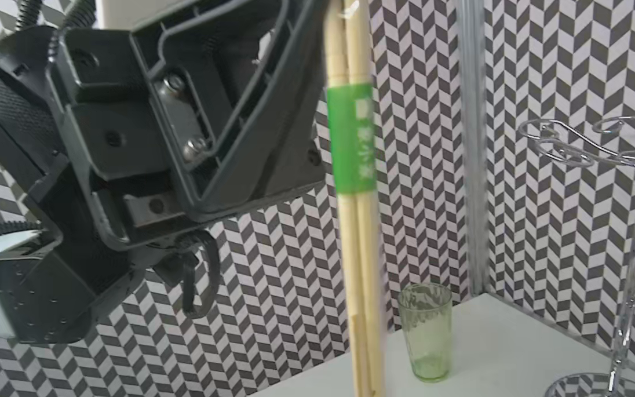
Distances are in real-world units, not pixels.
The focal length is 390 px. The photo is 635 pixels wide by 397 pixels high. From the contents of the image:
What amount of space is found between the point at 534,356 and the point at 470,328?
123 millimetres

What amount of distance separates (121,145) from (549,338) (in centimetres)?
78.3

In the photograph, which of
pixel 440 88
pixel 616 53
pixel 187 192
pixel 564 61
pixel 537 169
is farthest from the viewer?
pixel 440 88

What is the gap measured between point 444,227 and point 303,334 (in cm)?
35.5

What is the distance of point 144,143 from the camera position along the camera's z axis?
14.3 cm

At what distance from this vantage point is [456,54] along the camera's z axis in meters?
0.769

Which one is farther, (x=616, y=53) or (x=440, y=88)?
(x=440, y=88)

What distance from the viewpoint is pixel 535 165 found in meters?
0.698

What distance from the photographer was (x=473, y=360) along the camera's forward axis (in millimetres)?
669

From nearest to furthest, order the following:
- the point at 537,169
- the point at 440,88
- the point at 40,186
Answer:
the point at 40,186
the point at 537,169
the point at 440,88

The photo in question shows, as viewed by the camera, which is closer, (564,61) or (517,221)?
(564,61)

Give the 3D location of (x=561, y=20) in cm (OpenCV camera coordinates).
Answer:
(33.4, -22.2, 61.7)

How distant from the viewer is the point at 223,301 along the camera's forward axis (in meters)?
0.666

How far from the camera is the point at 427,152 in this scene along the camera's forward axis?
78.3 cm

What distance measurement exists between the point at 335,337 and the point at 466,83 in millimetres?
502

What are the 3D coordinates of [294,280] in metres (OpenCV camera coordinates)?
(-0.042, 0.146, 0.712)

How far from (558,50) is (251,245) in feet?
1.738

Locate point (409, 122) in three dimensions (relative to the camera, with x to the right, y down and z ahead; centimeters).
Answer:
(16.5, -12.1, 75.7)

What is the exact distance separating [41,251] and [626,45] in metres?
0.658

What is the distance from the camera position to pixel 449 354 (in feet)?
2.047

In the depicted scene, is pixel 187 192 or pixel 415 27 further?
pixel 415 27

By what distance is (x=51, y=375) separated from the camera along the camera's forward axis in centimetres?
56.8

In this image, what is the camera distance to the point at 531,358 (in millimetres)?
654
